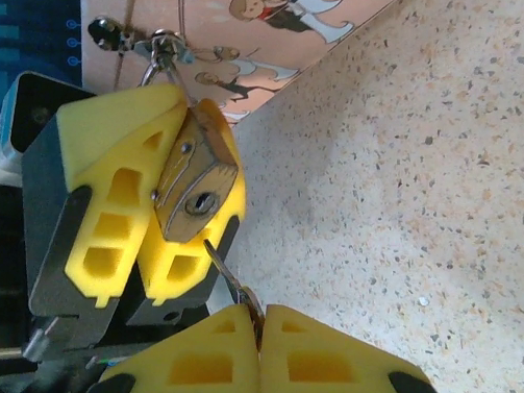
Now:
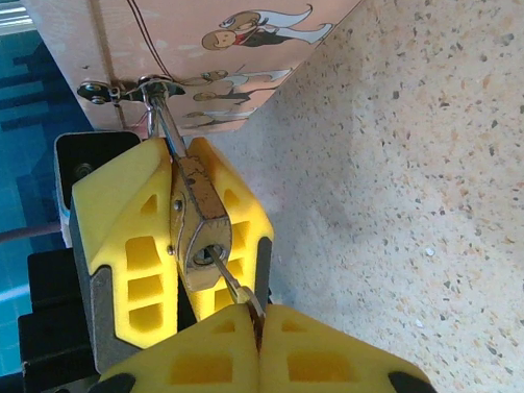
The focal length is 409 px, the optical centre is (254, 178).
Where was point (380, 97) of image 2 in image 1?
[410, 138]
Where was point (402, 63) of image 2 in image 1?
[446, 111]
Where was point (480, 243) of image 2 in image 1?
[486, 305]
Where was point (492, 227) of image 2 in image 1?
[503, 293]
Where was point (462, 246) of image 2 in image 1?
[463, 304]
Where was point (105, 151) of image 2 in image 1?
moved
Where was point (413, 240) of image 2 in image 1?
[406, 286]
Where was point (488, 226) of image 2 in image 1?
[499, 291]
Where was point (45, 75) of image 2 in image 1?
[24, 22]
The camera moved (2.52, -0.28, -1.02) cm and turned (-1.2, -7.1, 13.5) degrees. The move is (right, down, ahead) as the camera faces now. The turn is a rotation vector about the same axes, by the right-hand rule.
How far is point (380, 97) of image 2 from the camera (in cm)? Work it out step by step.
Same point in image 1: (410, 138)
Lens distortion: small
Without the rotation = (410, 138) rotated by (1.2, 7.1, -13.5) degrees = (456, 83)
Parallax in x = 456 - 380 = 76 px
Pixels from centre = 456 - 254 = 202 px
Depth = (focal length * move right - pixels from centre * move ahead) / parallax = (409 * 2.52 - 202 * (-1.02)) / 76 = (1030.68 - (-206.04)) / 76 = 1236.72 / 76 = 16.3 cm
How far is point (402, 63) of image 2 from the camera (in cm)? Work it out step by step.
Same point in image 1: (446, 111)
Lens distortion: small
Without the rotation = (446, 111) rotated by (1.2, 7.1, -13.5) degrees = (488, 45)
Parallax in x = 488 - 402 = 86 px
Pixels from centre = 488 - 254 = 234 px
Depth = (focal length * move right - pixels from centre * move ahead) / parallax = (409 * 2.52 - 234 * (-1.02)) / 86 = (1030.68 - (-238.68)) / 86 = 1269.36 / 86 = 14.8 cm
